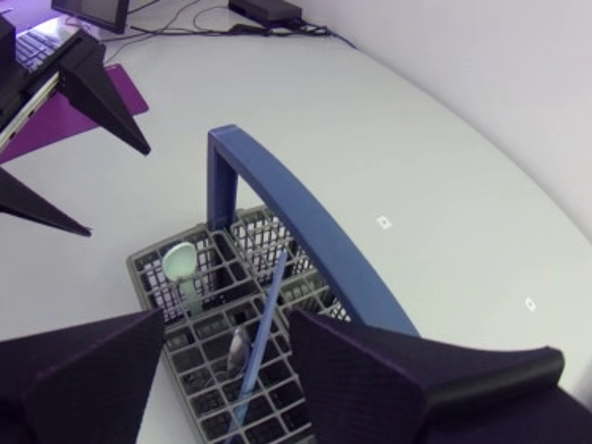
> Depth to the point at (x=172, y=275), please. Answer in cm. A rough figure will do. Just the number.
21
> the depth at the point at (x=199, y=427) in cm? A rough figure will do. Just the number.
16
> i need the depth for the point at (x=338, y=262)
Answer in cm. A rough figure will do. Just the number.
13
> How much is the distance from the point at (x=91, y=265) to the point at (x=397, y=203) in cm? A rough figure will do. Just the number.
39
> I'd like the distance from the camera to the point at (x=269, y=124). Answer in cm. A rough figure will do. Just the number.
56
> How far do you reckon the point at (x=269, y=124) is from the point at (x=199, y=427) in cm? A rough figure will do. Just the number.
48
> What depth does the camera see the point at (x=91, y=265) at in cm? A rough figure will do. Just the number.
35
> Where along the depth axis is the point at (x=500, y=259), counting from the camera in cm? A rough figure will do. Just the number.
44
